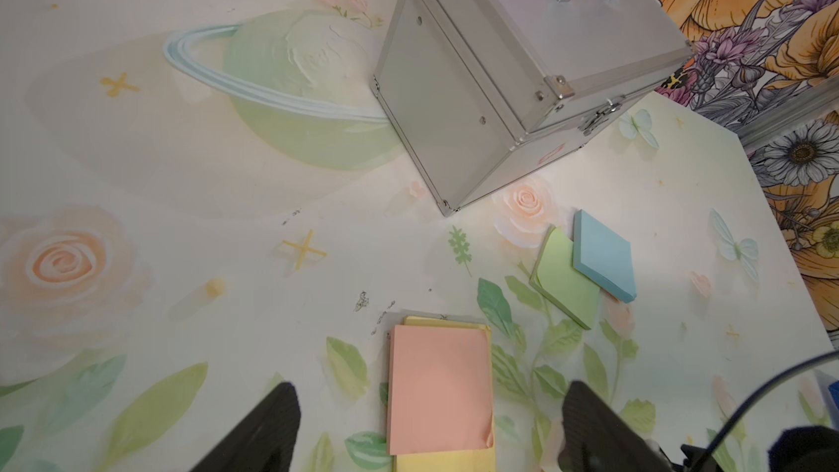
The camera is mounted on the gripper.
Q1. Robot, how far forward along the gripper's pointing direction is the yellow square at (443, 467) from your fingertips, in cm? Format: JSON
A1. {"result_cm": 7}

